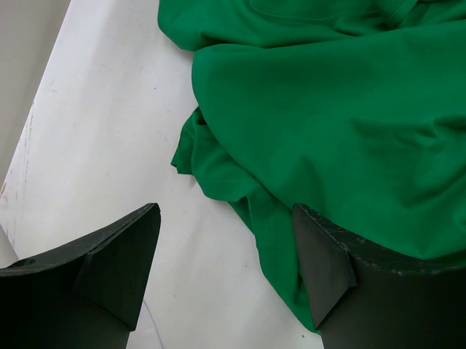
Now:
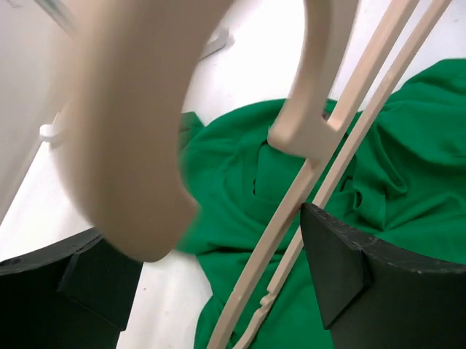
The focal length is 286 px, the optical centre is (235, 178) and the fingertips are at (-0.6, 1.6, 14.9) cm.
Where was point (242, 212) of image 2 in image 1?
[242, 1]
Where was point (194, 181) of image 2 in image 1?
out of view
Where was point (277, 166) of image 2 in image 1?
out of view
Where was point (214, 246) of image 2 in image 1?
[209, 39]
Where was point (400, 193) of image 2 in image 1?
out of view
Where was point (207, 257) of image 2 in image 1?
[199, 50]
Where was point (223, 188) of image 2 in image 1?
out of view
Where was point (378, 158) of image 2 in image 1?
out of view
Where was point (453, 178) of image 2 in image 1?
out of view
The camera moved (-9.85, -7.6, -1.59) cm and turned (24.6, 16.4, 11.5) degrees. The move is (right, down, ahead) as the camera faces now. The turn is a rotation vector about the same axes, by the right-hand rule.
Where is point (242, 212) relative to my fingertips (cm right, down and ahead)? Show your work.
In image 1: (242, 1)
Lens distortion: small
With the camera's turn undone = (242, 1) rotated by (-24.6, -16.4, -11.5) degrees = (142, 148)
Disparity in x = 142 - 242 = -100 px
Pixels from centre = 142 - 235 = -93 px
Depth = (focal length * move right - pixels from centre * move ahead) / disparity = (286 * (-9.85) - (-93) * (-1.59)) / (-100) = (-2817.1 - 147.87) / (-100) = -2964.97 / (-100) = 29.6 cm
Right of the camera = (x - centre x) * depth / focal length = (242 - 235) * 29.6 / 286 = 0.7 cm
Down from the camera = (y - centre y) * depth / focal length = (212 - 178) * 29.6 / 286 = 3.5 cm
From the fingertips = (right, down, depth) - fingertips = (0.7, 3.5, 29.6) - (-0.6, 1.6, 14.9) = (1.3, 1.9, 14.7) cm
Between the fingers? no
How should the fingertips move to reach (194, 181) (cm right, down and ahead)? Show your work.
In image 1: out of view, so can't triangulate
Estimated depth ≈ 35.6 cm
Right of the camera = (x - centre x) * depth / focal length = (194 - 235) * 35.6 / 286 = -5.1 cm
Down from the camera = (y - centre y) * depth / focal length = (181 - 178) * 35.6 / 286 = 0.4 cm
From the fingertips = (right, down, depth) - fingertips = (-5.1, 0.4, 35.6) - (-0.6, 1.6, 14.9) = (-4.5, -1.2, 20.7) cm
Between the fingers? no
